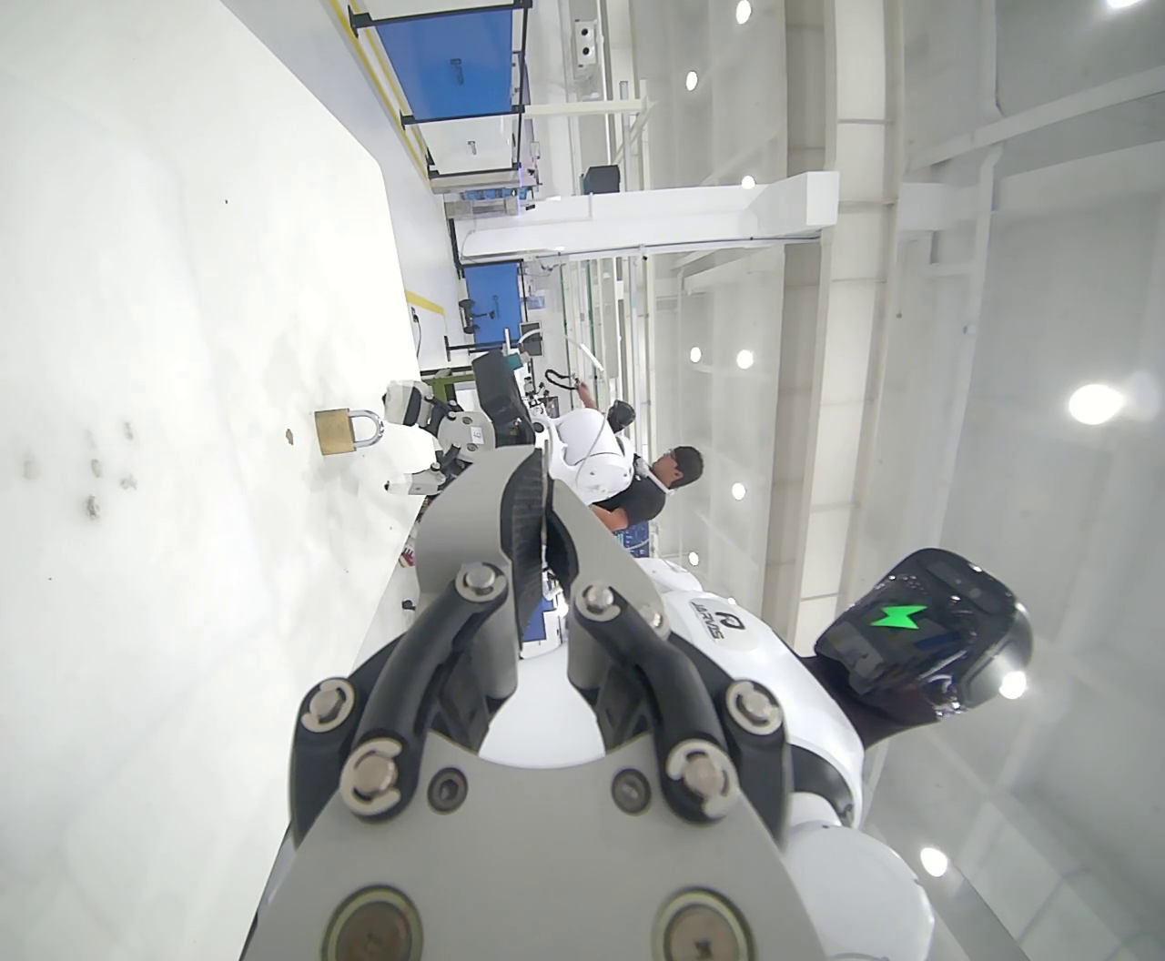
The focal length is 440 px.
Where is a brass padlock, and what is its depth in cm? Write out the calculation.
Pixel: (333, 425)
Opposite edges: (347, 408), (352, 452)
Span in the image = √((352 - 347)² + (452 - 408)²) = 44 px
Actual span ≈ 4.4 cm
Depth = focal length · actual span / span in the image = 440 · 4.4 / 44 = 44.0 cm
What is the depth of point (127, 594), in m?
0.199
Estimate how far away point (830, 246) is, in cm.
312.5
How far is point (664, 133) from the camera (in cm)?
476.7
